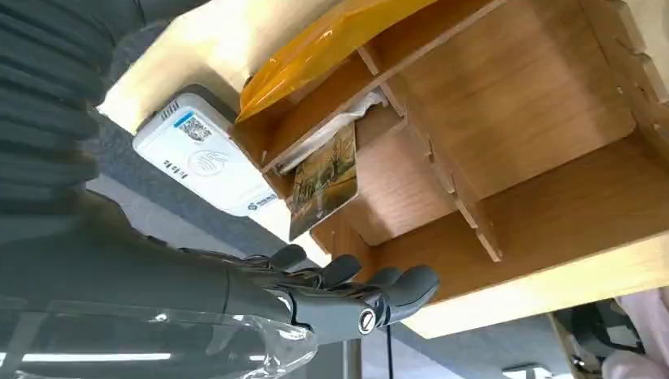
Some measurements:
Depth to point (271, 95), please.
21.4 cm
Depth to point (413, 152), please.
25.5 cm
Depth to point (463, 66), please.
21.3 cm
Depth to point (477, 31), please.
19.9 cm
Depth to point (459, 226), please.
28.0 cm
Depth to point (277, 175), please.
24.5 cm
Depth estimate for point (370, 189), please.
28.1 cm
